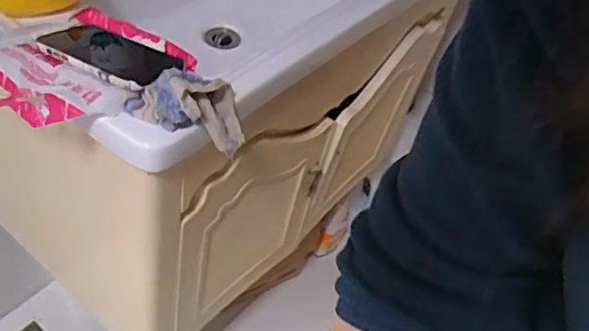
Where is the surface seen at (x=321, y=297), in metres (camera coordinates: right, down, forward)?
(0.066, 0.340, 1.432)

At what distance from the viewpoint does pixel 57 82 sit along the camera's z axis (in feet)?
1.810

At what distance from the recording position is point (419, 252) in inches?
12.38

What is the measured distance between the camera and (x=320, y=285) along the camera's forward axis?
145.4cm

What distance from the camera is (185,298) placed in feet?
2.671

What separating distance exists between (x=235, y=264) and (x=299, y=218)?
0.180 metres

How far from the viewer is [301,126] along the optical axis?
0.836m

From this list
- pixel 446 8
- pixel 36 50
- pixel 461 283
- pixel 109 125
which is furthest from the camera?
pixel 446 8

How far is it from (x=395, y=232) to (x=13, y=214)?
2.743ft

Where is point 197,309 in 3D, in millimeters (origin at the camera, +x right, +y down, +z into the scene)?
(-158, 236, 886)

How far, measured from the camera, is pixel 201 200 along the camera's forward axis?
0.686 metres

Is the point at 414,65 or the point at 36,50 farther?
the point at 414,65

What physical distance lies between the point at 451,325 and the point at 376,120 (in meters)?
0.809

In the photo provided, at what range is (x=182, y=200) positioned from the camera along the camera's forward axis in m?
0.649

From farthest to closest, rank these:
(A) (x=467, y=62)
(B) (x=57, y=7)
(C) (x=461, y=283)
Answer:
(B) (x=57, y=7) → (C) (x=461, y=283) → (A) (x=467, y=62)

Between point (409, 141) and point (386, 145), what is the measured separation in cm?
21.1

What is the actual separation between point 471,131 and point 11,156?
0.746 meters

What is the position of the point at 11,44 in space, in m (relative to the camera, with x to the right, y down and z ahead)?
(-0.304, -0.131, 0.574)

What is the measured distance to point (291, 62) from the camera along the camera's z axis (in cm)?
65.9

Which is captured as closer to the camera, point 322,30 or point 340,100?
point 322,30

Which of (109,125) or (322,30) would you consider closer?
(109,125)

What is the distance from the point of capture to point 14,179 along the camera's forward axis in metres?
0.853

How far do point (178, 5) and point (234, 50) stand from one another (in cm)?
12.2
